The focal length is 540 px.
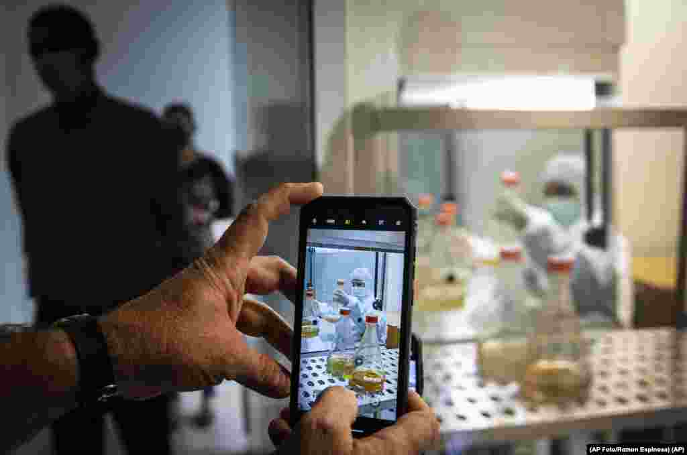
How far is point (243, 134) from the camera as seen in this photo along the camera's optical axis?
1193 mm

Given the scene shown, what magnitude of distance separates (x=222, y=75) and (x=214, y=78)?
0.02m

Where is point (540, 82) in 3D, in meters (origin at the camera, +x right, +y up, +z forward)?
(0.26, 0.19, 0.73)

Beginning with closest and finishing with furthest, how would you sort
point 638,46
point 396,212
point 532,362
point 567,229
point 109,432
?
point 396,212 → point 532,362 → point 638,46 → point 567,229 → point 109,432

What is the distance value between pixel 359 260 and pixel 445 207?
0.62 m

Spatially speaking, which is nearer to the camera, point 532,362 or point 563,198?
point 532,362

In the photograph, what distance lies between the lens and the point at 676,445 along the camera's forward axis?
604 mm

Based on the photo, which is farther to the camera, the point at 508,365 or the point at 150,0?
the point at 150,0

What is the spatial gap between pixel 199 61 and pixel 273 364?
40.1 inches

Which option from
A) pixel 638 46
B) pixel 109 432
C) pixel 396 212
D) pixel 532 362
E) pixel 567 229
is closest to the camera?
pixel 396 212

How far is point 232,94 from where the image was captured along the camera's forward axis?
4.16 feet

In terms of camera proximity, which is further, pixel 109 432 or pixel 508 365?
pixel 109 432

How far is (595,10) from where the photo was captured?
68cm

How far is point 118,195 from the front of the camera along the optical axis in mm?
1224

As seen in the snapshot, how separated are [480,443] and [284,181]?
41 centimetres

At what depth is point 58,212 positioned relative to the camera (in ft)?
4.08

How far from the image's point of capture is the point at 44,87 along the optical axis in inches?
49.4

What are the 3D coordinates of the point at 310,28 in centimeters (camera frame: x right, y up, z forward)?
(-4, 22, 60)

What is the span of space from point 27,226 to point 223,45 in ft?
2.03

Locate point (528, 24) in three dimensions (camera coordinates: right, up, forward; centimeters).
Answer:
(23, 25, 66)

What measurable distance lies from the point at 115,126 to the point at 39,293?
0.43 metres

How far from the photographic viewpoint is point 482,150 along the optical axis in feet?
4.22

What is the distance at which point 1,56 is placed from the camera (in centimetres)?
122
